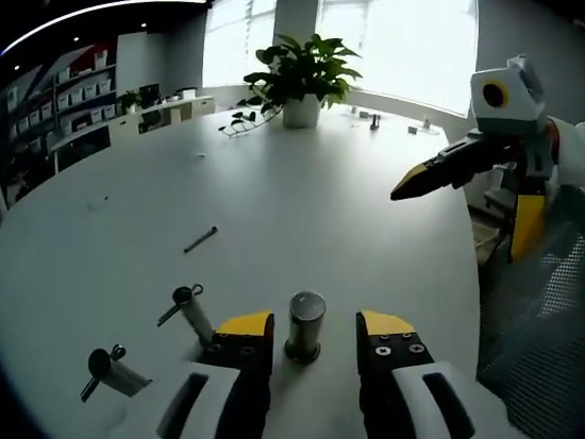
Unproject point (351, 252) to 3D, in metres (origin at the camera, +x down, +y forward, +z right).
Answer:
(0.037, 0.244, 0.066)

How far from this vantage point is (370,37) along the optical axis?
1683 mm

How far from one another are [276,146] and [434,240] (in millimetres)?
440

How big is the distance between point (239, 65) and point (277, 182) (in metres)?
3.42

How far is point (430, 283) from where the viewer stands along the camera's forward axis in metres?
0.20

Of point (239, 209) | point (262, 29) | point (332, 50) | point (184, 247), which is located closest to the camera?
point (184, 247)

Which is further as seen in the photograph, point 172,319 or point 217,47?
point 217,47

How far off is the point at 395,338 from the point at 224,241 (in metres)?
0.21

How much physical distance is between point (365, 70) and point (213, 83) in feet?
8.72

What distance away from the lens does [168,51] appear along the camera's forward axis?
3485 mm

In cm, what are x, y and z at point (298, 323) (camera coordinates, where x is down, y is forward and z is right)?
(5.6, 11.2, 0.2)

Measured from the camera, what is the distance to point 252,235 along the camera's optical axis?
0.26m

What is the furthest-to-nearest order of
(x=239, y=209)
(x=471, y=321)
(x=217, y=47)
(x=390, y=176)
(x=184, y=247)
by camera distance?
(x=217, y=47) > (x=390, y=176) > (x=239, y=209) > (x=184, y=247) > (x=471, y=321)

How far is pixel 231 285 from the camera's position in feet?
0.66

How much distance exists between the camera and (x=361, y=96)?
2.06 m

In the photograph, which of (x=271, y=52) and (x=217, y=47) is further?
(x=217, y=47)

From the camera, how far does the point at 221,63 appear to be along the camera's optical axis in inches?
116.39

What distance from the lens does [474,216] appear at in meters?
1.68

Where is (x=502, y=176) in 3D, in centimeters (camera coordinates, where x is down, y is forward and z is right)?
(-36.2, 127.0, 178.2)

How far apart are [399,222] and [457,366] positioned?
211 mm

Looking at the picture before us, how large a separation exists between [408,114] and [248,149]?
2.03 m

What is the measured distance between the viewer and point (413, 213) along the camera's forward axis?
12.45 inches

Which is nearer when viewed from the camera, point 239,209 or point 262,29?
point 239,209
